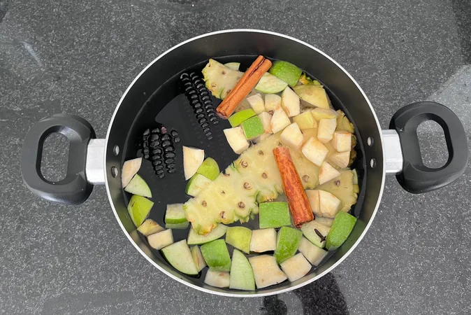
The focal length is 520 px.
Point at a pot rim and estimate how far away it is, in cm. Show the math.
Location: (235, 293)
Opposite edges: (162, 54), (319, 276)
Size in the image = √((319 - 162)² + (276 - 54)²) = 272 px
Real size ≈ 22.7 cm
Depth = focal length × real size / size in the image = 520 × 22.7 / 272 = 43.4 cm
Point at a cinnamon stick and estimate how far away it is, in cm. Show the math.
Location: (293, 187)
Opposite edges: (279, 147), (305, 222)
Size in the image = √((305 - 279)² + (222 - 147)²) = 79 px
Real size ≈ 7.2 cm
Depth = focal length × real size / size in the image = 520 × 7.2 / 79 = 47.4 cm
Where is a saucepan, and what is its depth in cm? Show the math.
Location: (178, 117)
Opposite edges: (24, 145), (465, 138)
Size in the image = √((465 - 24)² + (145 - 138)²) = 441 px
Real size ≈ 40.6 cm
Depth = focal length × real size / size in the image = 520 × 40.6 / 441 = 47.9 cm
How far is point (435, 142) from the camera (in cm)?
54.0
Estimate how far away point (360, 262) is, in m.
0.513
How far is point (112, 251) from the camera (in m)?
0.517
